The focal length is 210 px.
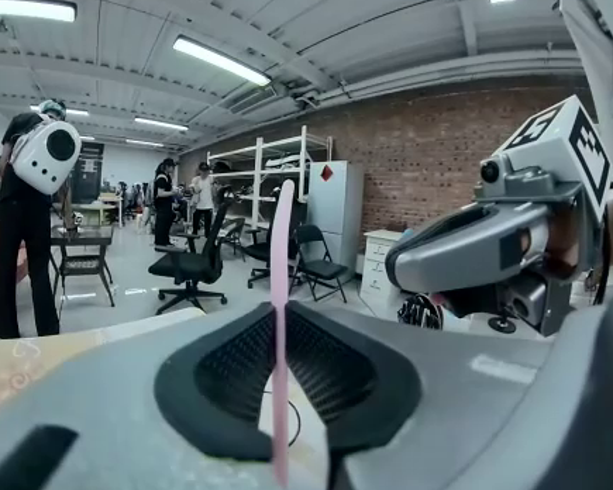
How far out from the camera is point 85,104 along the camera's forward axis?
8.402 ft

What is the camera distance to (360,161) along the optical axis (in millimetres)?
2868

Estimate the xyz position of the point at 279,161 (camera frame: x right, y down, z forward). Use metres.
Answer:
(-0.396, -1.290, 3.091)

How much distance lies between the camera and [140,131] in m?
4.096

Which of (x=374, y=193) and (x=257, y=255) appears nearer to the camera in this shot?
(x=257, y=255)

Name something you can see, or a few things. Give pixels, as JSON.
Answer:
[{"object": "thin pale-pink plastic straw", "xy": [281, 254]}]

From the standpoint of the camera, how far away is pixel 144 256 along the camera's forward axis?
2.753 m

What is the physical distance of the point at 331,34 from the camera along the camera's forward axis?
1.681 metres

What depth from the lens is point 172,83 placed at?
2495 mm

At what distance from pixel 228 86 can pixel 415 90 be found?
9.679 ft

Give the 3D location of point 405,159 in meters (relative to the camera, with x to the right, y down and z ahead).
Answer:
(1.281, -1.029, 2.488)

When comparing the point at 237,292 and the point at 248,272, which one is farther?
the point at 248,272

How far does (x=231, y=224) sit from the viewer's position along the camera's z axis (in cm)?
335.7

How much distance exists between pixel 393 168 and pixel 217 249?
233.3 centimetres

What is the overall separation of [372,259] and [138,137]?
6.229m

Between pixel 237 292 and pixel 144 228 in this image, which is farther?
pixel 144 228

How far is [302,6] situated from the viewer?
1259mm

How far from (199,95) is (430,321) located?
14.906 feet
